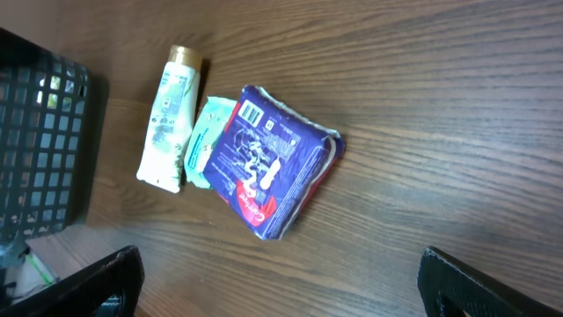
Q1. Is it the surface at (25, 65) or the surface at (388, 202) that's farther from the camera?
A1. The surface at (25, 65) is deeper.

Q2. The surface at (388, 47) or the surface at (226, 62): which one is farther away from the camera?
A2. The surface at (226, 62) is farther.

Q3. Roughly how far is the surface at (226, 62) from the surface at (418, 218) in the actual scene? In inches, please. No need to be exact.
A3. Close to 13in.

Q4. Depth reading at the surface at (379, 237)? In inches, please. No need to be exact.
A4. I'd say 11in.

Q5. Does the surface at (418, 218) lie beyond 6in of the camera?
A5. Yes.

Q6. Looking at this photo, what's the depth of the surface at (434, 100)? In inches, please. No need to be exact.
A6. I'd say 10in.

